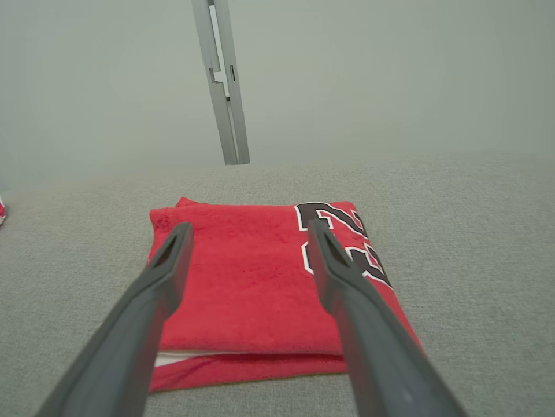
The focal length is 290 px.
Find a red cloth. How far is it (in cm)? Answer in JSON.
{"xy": [252, 314], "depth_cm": 20.0}
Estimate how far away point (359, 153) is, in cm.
76.7
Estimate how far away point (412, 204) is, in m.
0.323
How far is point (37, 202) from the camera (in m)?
0.496
